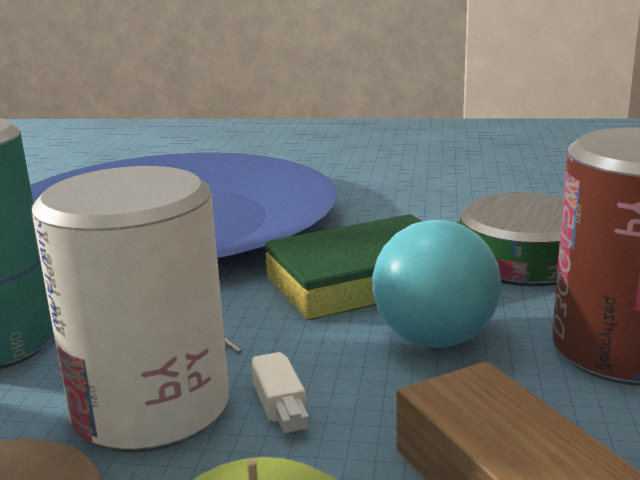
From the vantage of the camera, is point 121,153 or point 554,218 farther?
point 121,153

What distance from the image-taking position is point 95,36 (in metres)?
3.04

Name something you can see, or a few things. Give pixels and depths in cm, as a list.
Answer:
- can (135, 304): 31.5 cm

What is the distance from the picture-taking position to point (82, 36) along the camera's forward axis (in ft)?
10.03

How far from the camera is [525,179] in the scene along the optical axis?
0.68 meters

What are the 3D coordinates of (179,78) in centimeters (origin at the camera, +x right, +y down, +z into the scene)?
(-53.7, -61.8, 302.4)

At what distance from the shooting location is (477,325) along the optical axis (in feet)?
1.29

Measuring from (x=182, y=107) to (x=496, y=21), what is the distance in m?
1.64

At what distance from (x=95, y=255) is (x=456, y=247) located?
0.17m

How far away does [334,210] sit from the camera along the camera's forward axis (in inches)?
24.61

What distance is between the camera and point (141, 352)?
323mm

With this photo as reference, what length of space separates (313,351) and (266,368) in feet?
0.15

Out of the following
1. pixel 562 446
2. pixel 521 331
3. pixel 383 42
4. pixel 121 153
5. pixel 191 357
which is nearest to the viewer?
pixel 562 446

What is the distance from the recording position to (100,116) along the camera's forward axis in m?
3.17

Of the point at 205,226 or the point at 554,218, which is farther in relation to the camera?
the point at 554,218

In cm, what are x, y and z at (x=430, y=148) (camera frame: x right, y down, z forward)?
(11.0, -9.1, 78.4)

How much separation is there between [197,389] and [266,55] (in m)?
2.67

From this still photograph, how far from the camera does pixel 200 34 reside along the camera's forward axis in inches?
115.71
